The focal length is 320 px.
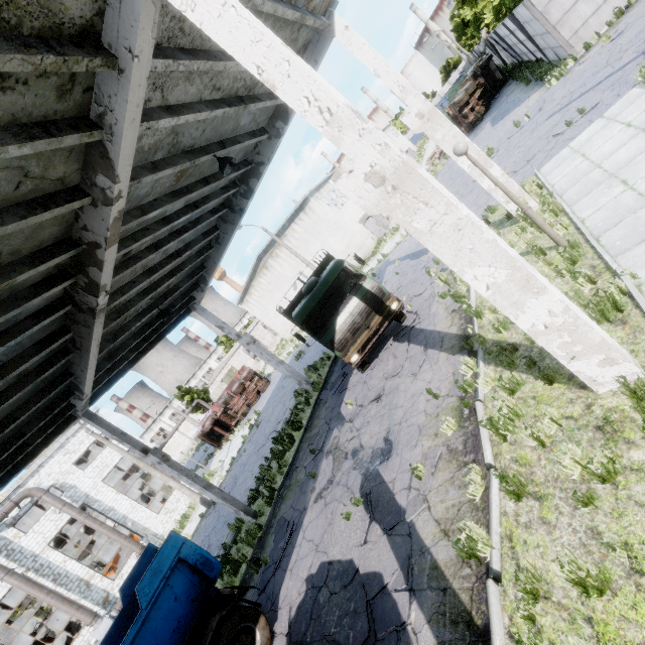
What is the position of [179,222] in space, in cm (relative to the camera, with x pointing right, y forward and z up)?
(-460, 1041, 324)

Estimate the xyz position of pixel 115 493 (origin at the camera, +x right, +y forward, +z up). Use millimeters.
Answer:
(-16175, 25188, -13342)

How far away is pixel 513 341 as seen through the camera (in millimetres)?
6895

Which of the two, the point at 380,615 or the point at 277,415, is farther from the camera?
the point at 277,415

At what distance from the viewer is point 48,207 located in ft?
15.9

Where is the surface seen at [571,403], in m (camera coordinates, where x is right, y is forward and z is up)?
(3.82, 4.93, -1.24)

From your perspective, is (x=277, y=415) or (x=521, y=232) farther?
(x=277, y=415)

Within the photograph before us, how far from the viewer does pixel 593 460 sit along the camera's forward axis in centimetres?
403

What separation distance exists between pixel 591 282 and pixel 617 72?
416 inches

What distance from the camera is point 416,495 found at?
6.41m

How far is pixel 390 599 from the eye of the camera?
212 inches

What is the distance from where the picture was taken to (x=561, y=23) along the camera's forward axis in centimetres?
1530

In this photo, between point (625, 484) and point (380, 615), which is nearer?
point (625, 484)

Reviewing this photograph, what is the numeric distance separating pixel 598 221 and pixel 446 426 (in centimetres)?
559

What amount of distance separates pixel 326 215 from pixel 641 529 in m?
28.5

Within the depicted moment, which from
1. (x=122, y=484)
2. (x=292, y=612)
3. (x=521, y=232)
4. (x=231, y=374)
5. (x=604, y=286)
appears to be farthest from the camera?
(x=231, y=374)

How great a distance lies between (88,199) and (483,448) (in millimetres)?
7914

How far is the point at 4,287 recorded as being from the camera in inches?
204

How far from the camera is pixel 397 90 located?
8.94m

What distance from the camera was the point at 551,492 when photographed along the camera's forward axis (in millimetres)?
4383

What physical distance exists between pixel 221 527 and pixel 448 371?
566 inches

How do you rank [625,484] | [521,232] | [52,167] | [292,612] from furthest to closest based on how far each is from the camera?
1. [521,232]
2. [292,612]
3. [52,167]
4. [625,484]

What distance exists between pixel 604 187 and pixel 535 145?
23.0 ft
